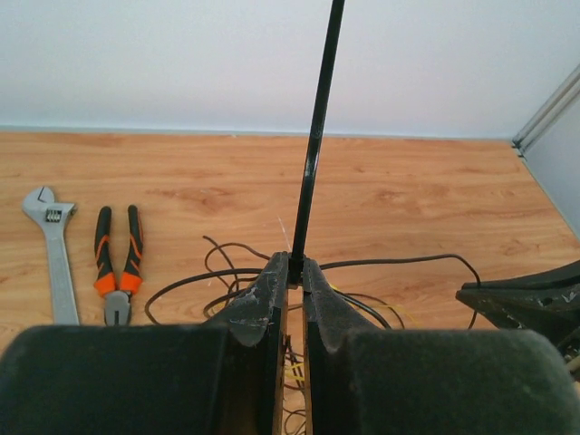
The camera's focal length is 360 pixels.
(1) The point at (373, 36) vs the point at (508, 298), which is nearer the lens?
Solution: the point at (508, 298)
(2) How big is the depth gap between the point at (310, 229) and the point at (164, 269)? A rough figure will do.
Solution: 8 centimetres
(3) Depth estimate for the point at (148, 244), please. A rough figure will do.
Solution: 49 centimetres
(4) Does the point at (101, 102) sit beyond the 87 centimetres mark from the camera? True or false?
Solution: false
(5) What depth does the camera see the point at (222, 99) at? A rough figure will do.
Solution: 62 centimetres
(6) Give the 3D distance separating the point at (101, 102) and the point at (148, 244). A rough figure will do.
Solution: 27 centimetres
